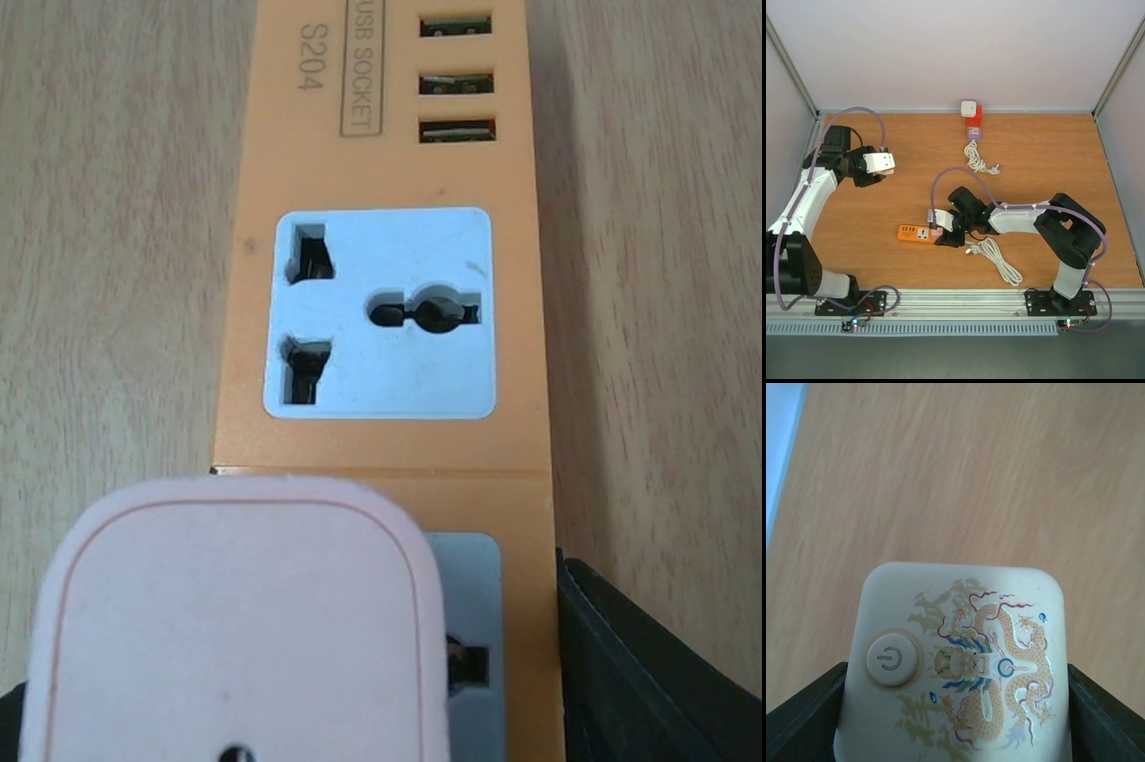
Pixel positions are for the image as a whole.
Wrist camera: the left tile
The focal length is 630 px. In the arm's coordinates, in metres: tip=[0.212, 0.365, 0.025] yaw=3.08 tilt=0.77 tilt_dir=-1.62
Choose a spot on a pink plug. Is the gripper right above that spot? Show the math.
Pink plug: pixel (236, 634)
Where the gripper would land: (371, 595)
Error right in the picture ~ -0.009 m
Error up in the picture ~ -0.002 m
Picture right, in the arm's axes = (cos(yaw), sin(yaw)) = (cos(3.08), sin(3.08)) = (-0.998, 0.062)
Picture up, in the arm's axes = (-sin(yaw), cos(yaw)) = (-0.062, -0.998)
Move = error right * picture right + error up * picture up = -0.009 * (-0.998, 0.062) + (-0.002) * (-0.062, -0.998) = (0.009, 0.001) m
Goal = tip + move = (0.212, 0.365) + (0.009, 0.001) = (0.221, 0.366) m
Length of the move = sqrt(0.009**2 + 0.001**2) = 0.009 m
Lined up (within 0.02 m)? 0.009 < 0.02, so yes
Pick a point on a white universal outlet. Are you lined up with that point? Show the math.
White universal outlet: pixel (381, 313)
Where the gripper would land: (371, 595)
Error right in the picture ~ 0.001 m
Error up in the picture ~ 0.041 m
Picture right, in the arm's axes = (cos(yaw), sin(yaw)) = (cos(3.08), sin(3.08)) = (-0.998, 0.062)
Picture up, in the arm's axes = (-sin(yaw), cos(yaw)) = (-0.062, -0.998)
Move = error right * picture right + error up * picture up = 0.001 * (-0.998, 0.062) + 0.041 * (-0.062, -0.998) = (-0.004, -0.041) m
Goal = tip + move = (0.212, 0.365) + (-0.004, -0.041) = (0.208, 0.324) m
Length of the move = sqrt((-0.004)**2 + (-0.041)**2) = 0.041 m
Lined up (within 0.02 m)? 0.041 >= 0.02, so no
